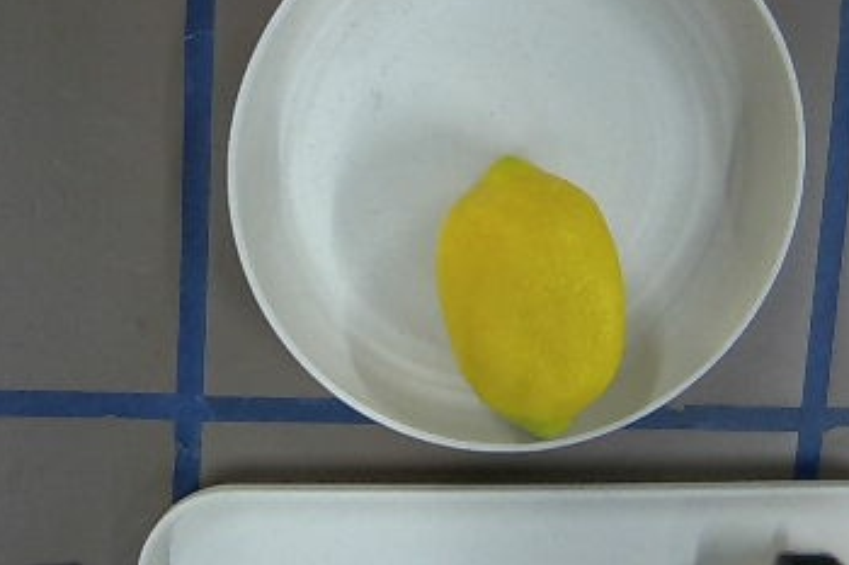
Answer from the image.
how long is the lemon
Tell me briefly.
0.092 meters.
the lemon, width
Tell me briefly.
It's about 0.060 meters across.
What's the spatial distance between the lemon at (x=532, y=289) and the bowl at (x=546, y=20)? Tell me briefly.
roughly 0.100 meters
